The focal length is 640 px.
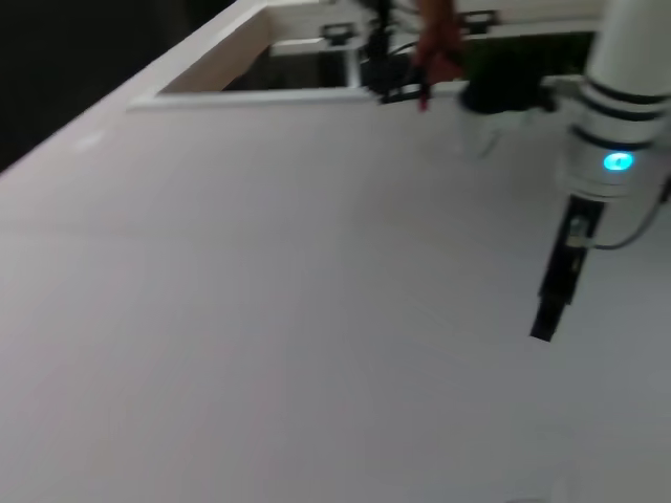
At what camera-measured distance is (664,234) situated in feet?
2.667

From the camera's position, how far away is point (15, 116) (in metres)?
2.433

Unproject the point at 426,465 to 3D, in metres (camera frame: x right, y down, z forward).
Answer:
(0.088, 0.191, 0.579)

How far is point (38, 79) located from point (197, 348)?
215.6cm

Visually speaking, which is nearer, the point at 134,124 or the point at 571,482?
the point at 571,482

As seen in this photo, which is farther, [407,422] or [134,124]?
[134,124]

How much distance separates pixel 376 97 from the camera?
130.0 cm

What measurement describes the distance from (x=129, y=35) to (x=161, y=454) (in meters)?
2.651

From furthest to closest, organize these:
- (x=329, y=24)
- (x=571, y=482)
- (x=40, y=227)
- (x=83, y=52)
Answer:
1. (x=83, y=52)
2. (x=329, y=24)
3. (x=40, y=227)
4. (x=571, y=482)

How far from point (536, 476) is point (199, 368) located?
37.0cm

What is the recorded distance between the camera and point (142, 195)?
108.8cm

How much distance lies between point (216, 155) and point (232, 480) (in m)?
0.714

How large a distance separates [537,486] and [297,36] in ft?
5.302

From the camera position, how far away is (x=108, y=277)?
902 millimetres

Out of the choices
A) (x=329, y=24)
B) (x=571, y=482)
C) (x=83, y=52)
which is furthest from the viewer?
(x=83, y=52)

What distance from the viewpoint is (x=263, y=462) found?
23.80 inches

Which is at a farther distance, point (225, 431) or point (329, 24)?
point (329, 24)

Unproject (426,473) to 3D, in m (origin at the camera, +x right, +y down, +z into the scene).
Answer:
(0.087, 0.195, 0.573)

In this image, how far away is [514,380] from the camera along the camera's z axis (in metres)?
0.648

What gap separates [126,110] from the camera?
1423 millimetres

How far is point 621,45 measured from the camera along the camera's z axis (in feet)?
1.306

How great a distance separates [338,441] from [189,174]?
66.0 cm

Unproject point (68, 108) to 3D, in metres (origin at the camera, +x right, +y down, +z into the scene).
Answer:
(-1.063, -0.598, 2.639)
